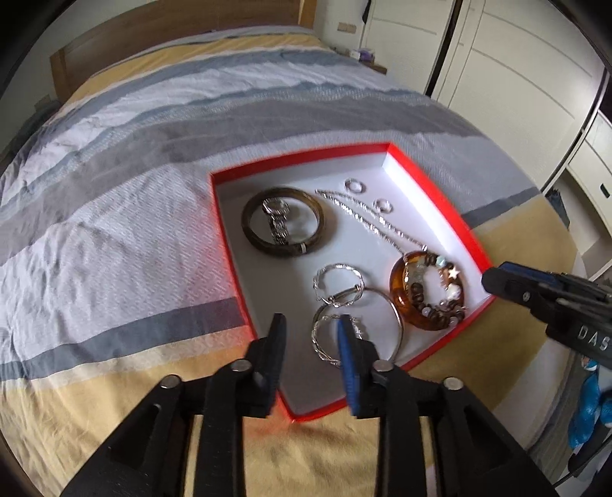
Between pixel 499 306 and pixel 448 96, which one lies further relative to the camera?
pixel 448 96

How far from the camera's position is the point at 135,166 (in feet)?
0.747

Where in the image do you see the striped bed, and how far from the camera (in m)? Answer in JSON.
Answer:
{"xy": [153, 191], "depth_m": 0.209}

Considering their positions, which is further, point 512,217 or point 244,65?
point 244,65

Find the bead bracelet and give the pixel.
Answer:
(440, 302)

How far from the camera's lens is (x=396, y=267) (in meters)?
0.191

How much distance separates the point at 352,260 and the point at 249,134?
0.736 ft

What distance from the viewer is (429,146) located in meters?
0.331

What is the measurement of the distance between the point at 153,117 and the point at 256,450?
0.510 m

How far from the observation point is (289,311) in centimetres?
17.0

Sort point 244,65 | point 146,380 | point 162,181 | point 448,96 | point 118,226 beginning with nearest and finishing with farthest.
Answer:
point 146,380
point 118,226
point 162,181
point 244,65
point 448,96

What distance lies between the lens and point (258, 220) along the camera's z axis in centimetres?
20.6

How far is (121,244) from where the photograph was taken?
0.565ft

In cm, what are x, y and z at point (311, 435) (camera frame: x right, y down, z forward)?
(0.0, 10.9, 11.7)

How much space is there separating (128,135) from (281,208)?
344 mm

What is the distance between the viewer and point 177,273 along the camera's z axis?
16.7cm

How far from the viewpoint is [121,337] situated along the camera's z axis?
0.130 metres

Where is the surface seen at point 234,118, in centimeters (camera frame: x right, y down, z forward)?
(-12.0, -22.1, 30.7)

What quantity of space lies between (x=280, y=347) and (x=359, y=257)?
124 mm

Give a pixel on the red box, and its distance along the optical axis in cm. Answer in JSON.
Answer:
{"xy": [440, 208], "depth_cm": 21.1}
